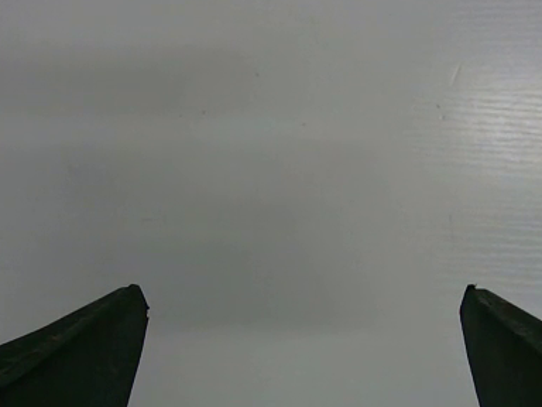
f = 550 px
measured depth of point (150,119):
0.290 meters.
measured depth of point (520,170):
0.262 meters.
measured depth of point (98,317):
0.124 meters.
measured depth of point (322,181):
0.280 meters.
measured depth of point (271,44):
0.274 meters.
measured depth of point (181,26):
0.280 meters.
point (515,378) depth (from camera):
0.103 meters.
